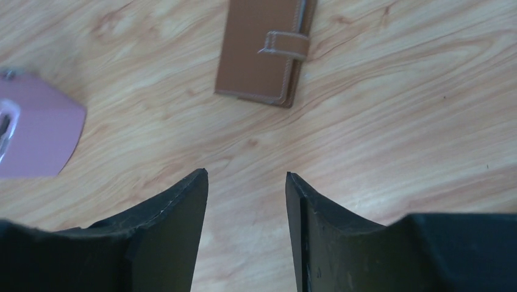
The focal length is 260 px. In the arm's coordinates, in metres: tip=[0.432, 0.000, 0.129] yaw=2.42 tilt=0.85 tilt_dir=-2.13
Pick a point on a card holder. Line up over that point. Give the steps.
Card holder: at (264, 51)
Spot straight below the gripper: (272, 157)
Gap right in the picture: about -0.003 m
Gap up in the picture: about 0.097 m
Picture right, in the arm's axes = (cos(yaw), sin(yaw)) = (cos(2.42), sin(2.42)) = (-0.751, 0.661)
Picture up, in the arm's axes = (-sin(yaw), cos(yaw)) = (-0.661, -0.751)
Move = gap right * picture right + gap up * picture up = -0.003 * (-0.751, 0.661) + 0.097 * (-0.661, -0.751) = (-0.062, -0.075) m
Goal = tip + move = (0.432, 0.000) + (-0.062, -0.075) = (0.370, -0.075) m
Distance to move = sqrt((-0.062)^2 + (-0.075)^2) = 0.097 m
Already lined up (within 0.02 m)? 0.097 >= 0.02, so no
